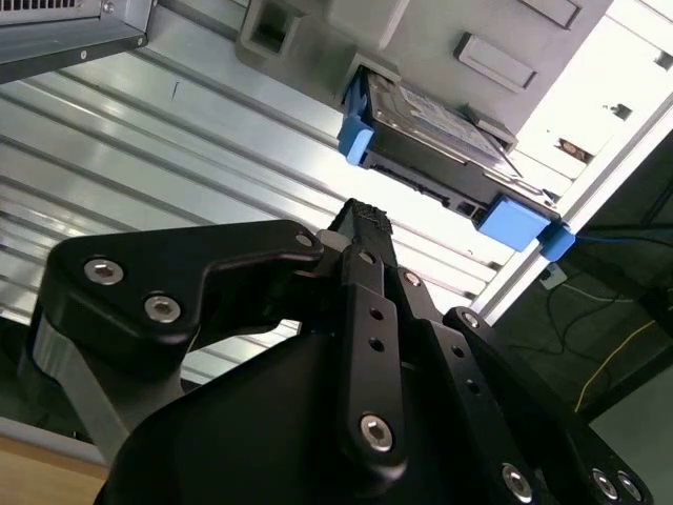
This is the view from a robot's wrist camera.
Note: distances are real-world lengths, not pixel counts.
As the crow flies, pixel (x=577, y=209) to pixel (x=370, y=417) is 36.4 cm.
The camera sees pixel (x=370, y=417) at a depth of 6.6 cm.
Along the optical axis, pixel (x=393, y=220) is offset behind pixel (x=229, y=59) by 6.7 cm.
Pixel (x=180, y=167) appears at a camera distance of 35.6 cm.
